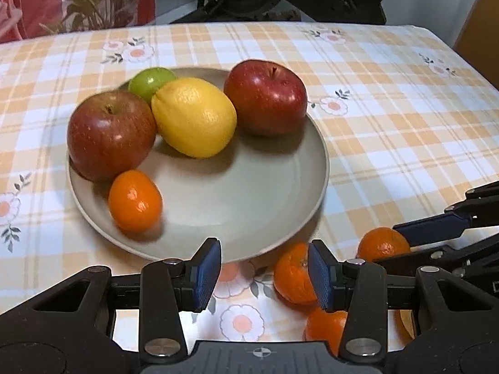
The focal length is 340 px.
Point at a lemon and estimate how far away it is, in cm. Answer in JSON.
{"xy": [194, 117], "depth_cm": 22.8}
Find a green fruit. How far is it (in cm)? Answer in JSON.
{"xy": [151, 81], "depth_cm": 25.1}
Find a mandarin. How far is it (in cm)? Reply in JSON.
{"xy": [135, 199], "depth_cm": 19.6}
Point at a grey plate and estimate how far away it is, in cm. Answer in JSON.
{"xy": [270, 195], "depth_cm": 25.3}
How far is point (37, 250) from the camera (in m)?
0.192
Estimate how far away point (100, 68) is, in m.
0.330
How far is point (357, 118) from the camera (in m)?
0.338
